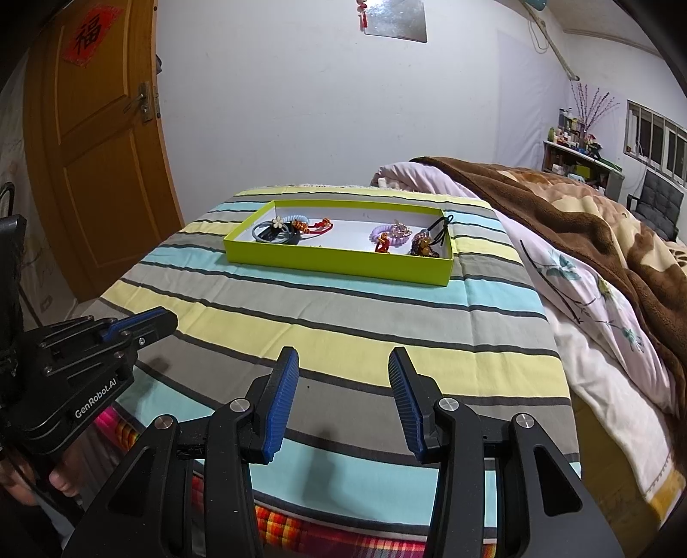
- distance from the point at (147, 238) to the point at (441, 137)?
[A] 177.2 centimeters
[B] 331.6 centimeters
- A
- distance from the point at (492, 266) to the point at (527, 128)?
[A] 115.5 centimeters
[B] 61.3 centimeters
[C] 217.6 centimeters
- C
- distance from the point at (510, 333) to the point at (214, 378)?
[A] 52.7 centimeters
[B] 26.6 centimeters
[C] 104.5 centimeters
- B
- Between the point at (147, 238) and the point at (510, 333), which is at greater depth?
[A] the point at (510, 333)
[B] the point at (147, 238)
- B
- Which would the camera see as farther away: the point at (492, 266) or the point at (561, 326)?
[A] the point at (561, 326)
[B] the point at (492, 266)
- A
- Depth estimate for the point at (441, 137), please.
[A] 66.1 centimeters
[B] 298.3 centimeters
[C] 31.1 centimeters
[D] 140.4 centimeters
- D
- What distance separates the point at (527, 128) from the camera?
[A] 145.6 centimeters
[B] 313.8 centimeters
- A
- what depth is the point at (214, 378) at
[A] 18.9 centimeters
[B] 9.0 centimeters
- A
